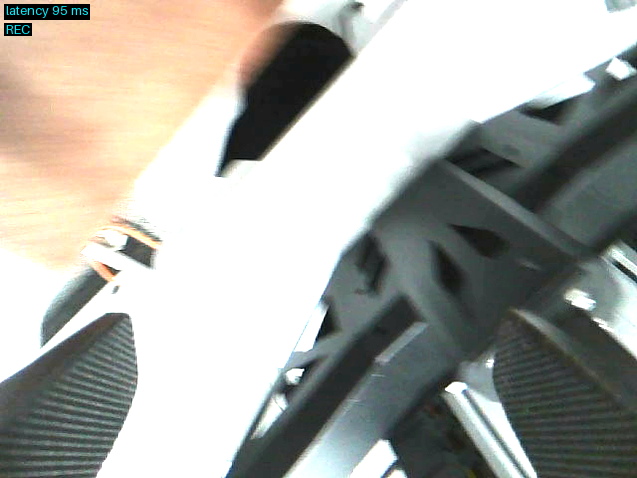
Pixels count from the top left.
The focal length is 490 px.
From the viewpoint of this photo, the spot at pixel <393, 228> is 41.0 cm away.
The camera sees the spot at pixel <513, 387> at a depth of 11.3 cm.
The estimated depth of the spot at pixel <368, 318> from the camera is 36.0 cm.
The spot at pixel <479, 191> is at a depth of 34.5 cm.
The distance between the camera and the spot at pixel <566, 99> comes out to 35.0 cm.
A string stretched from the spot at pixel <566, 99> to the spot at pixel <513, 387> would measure 29.8 cm.
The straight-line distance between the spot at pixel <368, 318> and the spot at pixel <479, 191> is 12.0 cm.
